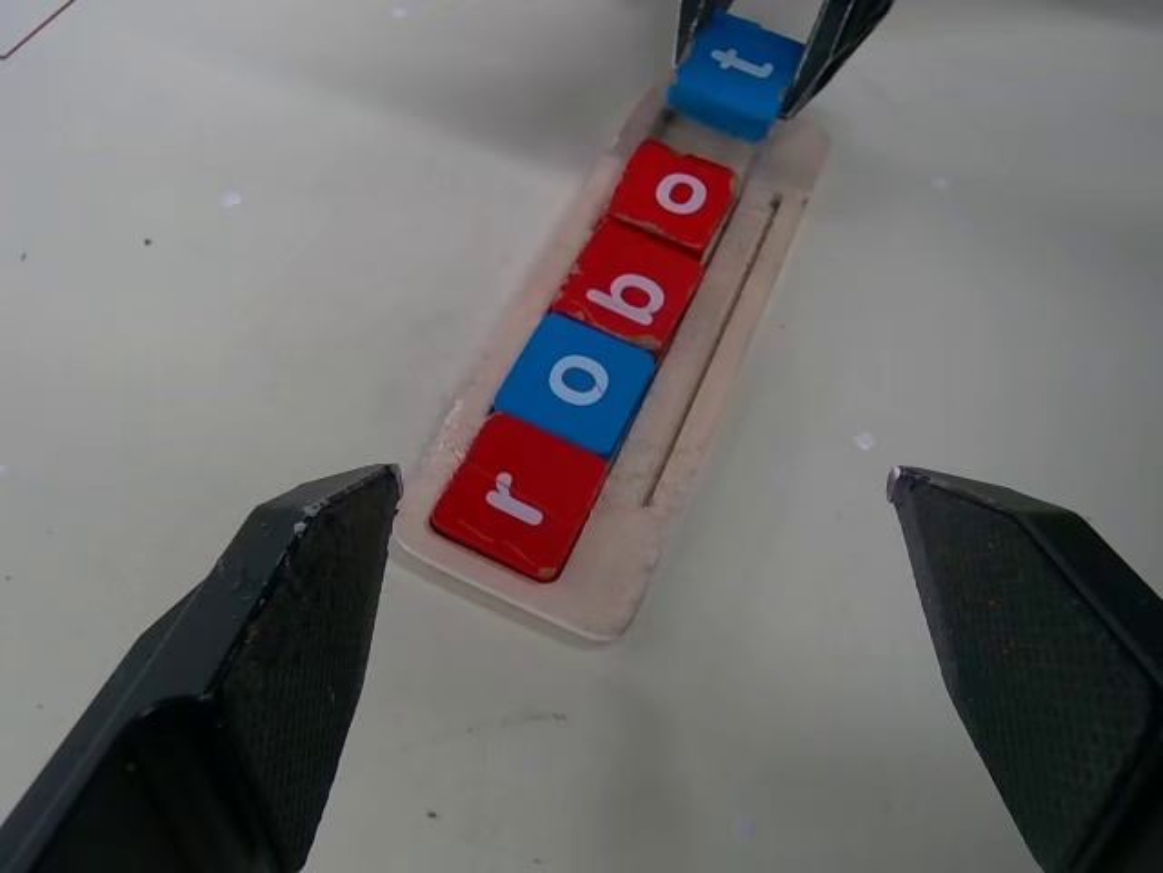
Query: From this photo, how wide is the red block located at (518,499)? Report lengths in centimetres. A rough figure will do. Say it as you would aloud.
Result: three centimetres
